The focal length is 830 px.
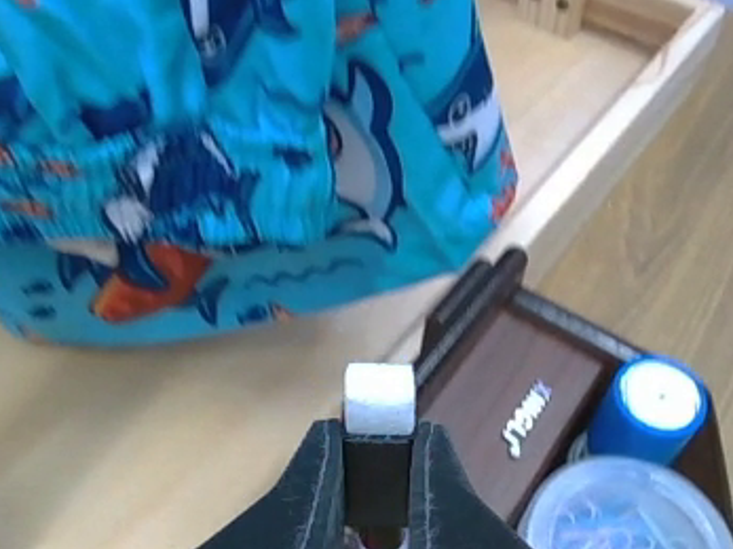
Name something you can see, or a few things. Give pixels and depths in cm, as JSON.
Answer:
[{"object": "white marker", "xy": [379, 400], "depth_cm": 13.4}, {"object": "organizer", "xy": [527, 400], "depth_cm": 25.2}, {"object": "tub", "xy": [628, 531], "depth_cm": 23.0}]

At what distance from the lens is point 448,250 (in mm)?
316

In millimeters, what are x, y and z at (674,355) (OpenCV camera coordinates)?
(163, 43, 425)

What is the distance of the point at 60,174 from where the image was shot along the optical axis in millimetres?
243

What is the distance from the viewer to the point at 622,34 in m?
0.60

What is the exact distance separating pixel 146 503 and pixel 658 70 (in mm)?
384

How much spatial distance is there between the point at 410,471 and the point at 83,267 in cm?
25.4

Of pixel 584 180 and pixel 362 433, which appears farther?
pixel 584 180

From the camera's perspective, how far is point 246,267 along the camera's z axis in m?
0.35

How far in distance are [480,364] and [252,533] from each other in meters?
0.17

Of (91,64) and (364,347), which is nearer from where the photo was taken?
(91,64)

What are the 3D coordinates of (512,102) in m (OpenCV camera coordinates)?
(0.099, -0.115, 0.560)

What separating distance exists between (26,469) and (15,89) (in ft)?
0.70

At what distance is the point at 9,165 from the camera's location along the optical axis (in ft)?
0.79

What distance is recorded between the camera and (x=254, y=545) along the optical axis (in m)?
0.09

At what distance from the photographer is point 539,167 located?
515 millimetres

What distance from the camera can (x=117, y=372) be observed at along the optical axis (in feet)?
1.35

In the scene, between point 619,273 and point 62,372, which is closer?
point 62,372
